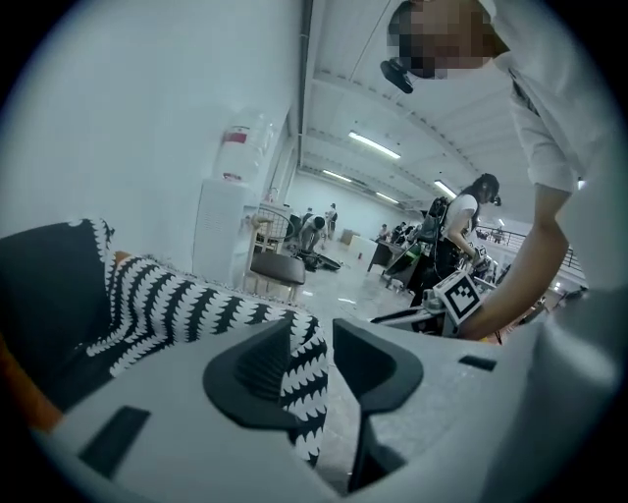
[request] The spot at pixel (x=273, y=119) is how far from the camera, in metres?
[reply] Relative to the camera, the spot at pixel (x=273, y=119) sits at a depth of 1.406 m.
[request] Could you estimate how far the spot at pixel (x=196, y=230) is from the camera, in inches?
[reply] The spot at pixel (x=196, y=230) is at a depth of 31.0 in.
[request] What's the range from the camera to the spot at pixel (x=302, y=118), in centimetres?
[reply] The spot at pixel (x=302, y=118) is at a depth of 270.8 cm.
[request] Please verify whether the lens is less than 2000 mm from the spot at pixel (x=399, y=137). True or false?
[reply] False
